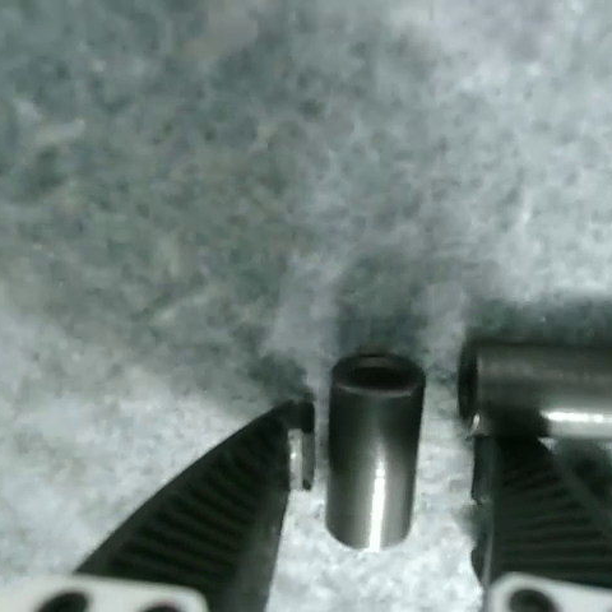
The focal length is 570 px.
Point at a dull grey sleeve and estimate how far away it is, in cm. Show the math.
Pixel: (374, 448)
Edges: (365, 548), (380, 353)
Apparent size = √((380 - 365)² + (548 - 353)²) = 196 px
Physical size ≈ 4.0 cm
Distance = focal length × physical size / apparent size = 570 × 4.0 / 196 = 11.6 cm
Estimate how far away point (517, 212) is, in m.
0.111
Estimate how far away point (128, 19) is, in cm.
10.1
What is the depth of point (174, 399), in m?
0.121
